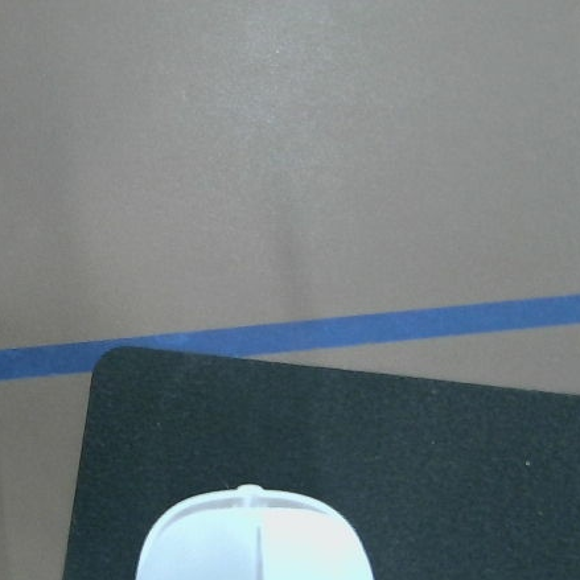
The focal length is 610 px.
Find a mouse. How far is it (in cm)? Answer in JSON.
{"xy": [250, 560], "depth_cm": 13.9}
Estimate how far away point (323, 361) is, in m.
0.206
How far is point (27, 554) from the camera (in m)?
0.192
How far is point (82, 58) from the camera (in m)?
0.221
